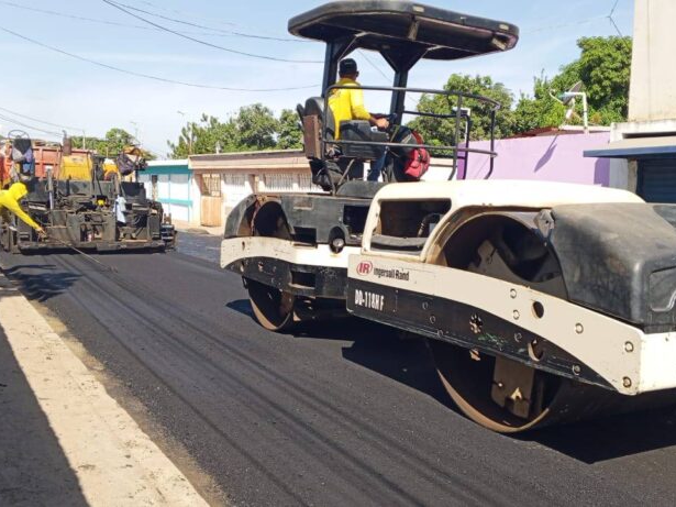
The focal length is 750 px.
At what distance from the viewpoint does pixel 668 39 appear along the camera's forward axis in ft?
42.0

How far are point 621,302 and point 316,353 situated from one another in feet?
12.2

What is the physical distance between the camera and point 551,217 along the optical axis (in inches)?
155

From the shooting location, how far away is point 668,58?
12825 mm

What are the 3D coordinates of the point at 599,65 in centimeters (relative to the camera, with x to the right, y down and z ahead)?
(857, -616, 2431)

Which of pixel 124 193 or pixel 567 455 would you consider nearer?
pixel 567 455

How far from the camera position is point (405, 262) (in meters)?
5.05

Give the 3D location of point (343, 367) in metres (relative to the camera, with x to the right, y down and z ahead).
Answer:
(0.05, 0.95, 6.26)

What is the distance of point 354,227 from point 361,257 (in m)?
0.94

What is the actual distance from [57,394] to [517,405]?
3177 millimetres

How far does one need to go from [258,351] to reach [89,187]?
11249 millimetres

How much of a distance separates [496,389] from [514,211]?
3.85 ft

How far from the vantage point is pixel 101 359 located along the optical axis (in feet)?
21.5

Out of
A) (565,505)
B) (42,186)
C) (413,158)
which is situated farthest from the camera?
(42,186)

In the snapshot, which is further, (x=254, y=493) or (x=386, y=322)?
(x=386, y=322)

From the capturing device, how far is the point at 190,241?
69.5ft

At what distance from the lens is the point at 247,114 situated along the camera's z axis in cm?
4138

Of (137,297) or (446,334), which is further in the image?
(137,297)

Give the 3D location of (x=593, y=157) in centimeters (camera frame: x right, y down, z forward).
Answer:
(498, -187, 1452)

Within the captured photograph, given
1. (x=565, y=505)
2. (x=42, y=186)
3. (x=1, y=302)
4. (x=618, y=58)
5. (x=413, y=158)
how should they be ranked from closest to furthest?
(x=565, y=505) → (x=413, y=158) → (x=1, y=302) → (x=42, y=186) → (x=618, y=58)

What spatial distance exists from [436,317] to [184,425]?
5.72 ft

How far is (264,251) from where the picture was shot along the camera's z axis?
23.5ft

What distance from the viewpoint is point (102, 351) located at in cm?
682
